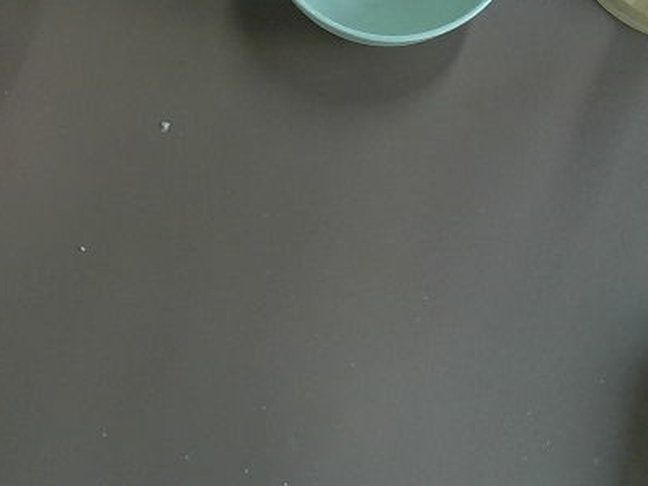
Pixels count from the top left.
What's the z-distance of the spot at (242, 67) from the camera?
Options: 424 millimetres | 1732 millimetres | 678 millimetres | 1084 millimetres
424 millimetres
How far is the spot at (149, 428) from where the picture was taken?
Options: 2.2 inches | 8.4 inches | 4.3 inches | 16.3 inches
16.3 inches
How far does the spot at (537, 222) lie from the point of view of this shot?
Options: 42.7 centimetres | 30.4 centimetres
42.7 centimetres
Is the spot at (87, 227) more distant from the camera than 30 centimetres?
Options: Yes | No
Yes
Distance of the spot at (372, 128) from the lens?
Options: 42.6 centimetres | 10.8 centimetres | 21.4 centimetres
42.6 centimetres
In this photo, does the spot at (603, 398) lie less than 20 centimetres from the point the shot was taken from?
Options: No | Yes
No
